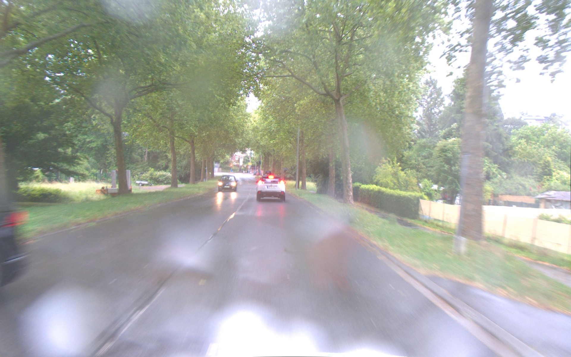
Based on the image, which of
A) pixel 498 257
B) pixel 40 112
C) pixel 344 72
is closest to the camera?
pixel 498 257

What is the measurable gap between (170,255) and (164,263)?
869mm

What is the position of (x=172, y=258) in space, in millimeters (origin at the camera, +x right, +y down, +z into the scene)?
(-2113, 1424, 8627)

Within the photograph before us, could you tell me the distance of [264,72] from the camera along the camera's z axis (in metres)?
24.8

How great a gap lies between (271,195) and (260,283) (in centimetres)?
2218

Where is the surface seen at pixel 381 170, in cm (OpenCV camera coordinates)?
(991, -49, 5219)

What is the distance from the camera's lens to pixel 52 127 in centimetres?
3423

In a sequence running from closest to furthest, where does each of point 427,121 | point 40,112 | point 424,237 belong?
point 424,237 → point 40,112 → point 427,121

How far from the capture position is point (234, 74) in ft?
91.0

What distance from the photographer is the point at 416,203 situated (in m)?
34.8

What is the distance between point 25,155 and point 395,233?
30.6 metres

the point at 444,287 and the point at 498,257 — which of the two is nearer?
the point at 444,287

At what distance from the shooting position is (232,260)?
845cm

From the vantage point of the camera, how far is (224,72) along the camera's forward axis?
27.4 meters

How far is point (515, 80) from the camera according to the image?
45.7 ft

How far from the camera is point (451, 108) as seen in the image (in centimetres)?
6352

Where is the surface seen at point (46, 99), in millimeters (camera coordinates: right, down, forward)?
(-14478, -4332, 28584)

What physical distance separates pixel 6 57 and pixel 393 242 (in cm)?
1500

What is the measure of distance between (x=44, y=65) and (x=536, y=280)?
77.9ft

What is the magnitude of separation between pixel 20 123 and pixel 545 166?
6047 centimetres

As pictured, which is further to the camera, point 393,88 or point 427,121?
point 427,121

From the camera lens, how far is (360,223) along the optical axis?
1427 centimetres

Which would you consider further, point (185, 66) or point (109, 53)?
point (185, 66)
